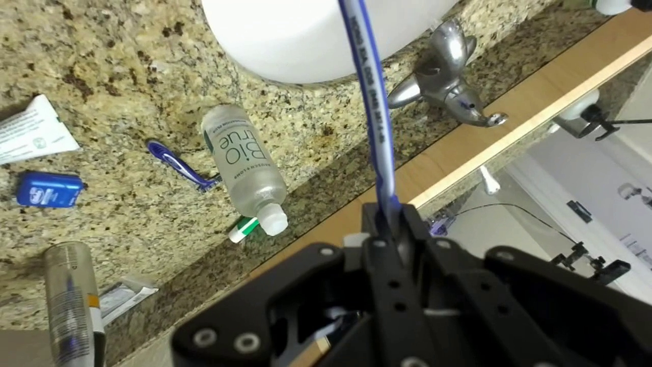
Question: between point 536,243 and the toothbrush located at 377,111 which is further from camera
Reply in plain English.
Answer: For point 536,243 versus the toothbrush located at 377,111, the deeper object is point 536,243.

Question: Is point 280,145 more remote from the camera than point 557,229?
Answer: No.

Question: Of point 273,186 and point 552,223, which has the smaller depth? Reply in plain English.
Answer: From the camera's viewpoint, the closer of point 273,186 and point 552,223 is point 273,186.

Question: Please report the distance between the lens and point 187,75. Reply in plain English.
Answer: In this image, the depth of point 187,75 is roughly 38.2 centimeters.

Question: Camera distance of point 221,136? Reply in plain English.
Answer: From where the picture was taken, point 221,136 is about 40.7 centimeters away.

